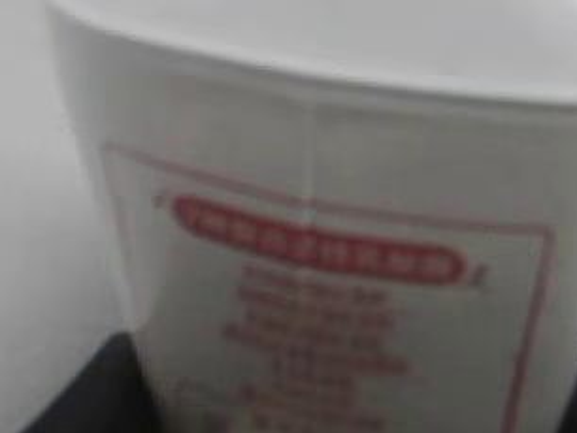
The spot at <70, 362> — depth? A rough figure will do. 6 inches, roughly.
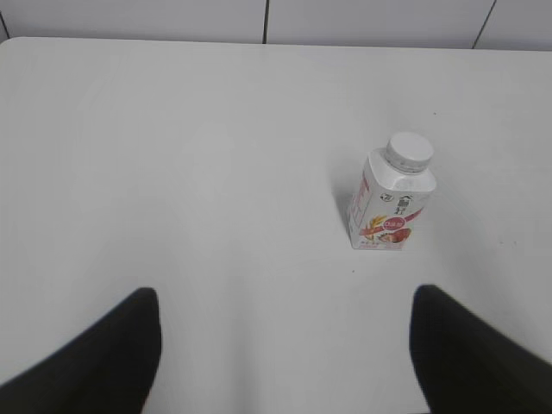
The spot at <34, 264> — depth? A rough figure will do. 15 inches, roughly.
